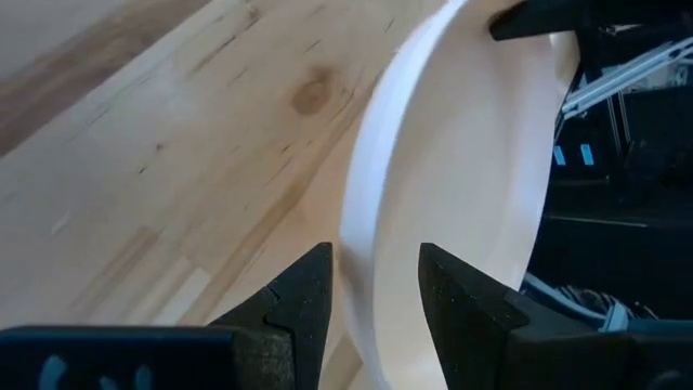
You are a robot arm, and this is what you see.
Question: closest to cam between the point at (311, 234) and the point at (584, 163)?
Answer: the point at (311, 234)

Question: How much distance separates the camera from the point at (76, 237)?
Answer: 132mm

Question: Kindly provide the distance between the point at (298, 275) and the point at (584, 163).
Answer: 694mm

